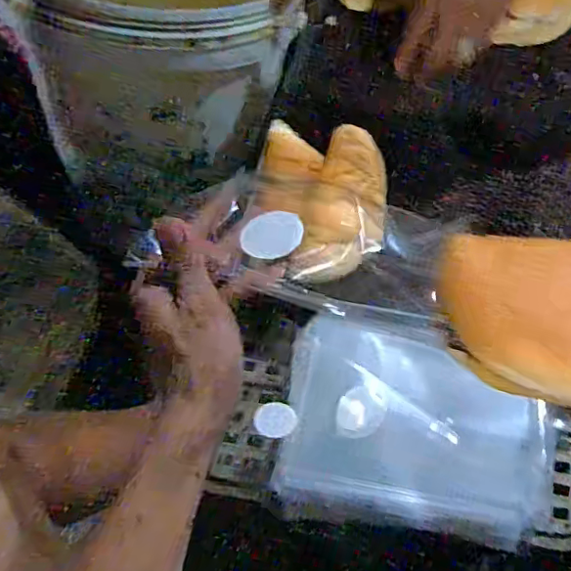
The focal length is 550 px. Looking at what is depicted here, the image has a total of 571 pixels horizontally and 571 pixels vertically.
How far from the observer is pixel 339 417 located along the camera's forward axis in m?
0.51

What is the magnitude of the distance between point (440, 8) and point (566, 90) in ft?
0.60

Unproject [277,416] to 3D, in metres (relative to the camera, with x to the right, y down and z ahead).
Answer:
(-0.002, 0.114, 0.510)

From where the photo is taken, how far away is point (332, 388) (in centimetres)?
51.7

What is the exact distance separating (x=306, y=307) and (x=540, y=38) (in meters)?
0.40

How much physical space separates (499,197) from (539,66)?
162 mm

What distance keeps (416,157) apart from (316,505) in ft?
1.28

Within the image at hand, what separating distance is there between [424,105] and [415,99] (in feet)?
0.04

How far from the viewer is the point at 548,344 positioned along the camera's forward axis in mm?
234

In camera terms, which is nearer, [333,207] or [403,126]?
[333,207]

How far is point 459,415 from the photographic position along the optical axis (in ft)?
1.63

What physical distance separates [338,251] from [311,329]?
0.08 m

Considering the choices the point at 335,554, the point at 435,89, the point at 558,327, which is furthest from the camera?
the point at 435,89

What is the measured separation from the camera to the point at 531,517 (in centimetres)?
45.6

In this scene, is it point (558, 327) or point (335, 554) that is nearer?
point (558, 327)

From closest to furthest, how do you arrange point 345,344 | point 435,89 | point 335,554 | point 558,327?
1. point 558,327
2. point 335,554
3. point 345,344
4. point 435,89

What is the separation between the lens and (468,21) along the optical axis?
56.9 cm

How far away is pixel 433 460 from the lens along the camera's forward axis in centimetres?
49.3

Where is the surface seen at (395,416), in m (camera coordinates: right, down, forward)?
(0.104, 0.119, 0.509)

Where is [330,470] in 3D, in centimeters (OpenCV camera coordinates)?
(4.4, 16.2, 50.2)

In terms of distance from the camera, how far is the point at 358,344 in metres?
0.53

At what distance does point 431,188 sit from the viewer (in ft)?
2.10
